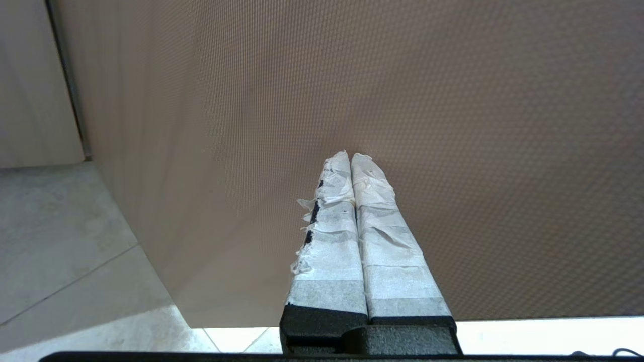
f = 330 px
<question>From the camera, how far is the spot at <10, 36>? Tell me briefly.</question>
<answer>I'd say 37.6 centimetres.</answer>
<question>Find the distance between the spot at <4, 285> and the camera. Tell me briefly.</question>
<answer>Maybe 59.2 centimetres.</answer>
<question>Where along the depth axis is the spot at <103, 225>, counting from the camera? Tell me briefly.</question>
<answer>Around 70.4 centimetres.</answer>
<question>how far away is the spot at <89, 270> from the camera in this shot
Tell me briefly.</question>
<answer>Somewhere near 66.2 centimetres.</answer>
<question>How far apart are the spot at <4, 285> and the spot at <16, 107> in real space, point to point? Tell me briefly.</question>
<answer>Just about 34.3 centimetres.</answer>
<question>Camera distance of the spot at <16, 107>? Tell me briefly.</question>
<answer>It's about 48.1 centimetres away.</answer>
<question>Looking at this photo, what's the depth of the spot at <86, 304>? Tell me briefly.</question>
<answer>I'd estimate 64.0 centimetres.</answer>
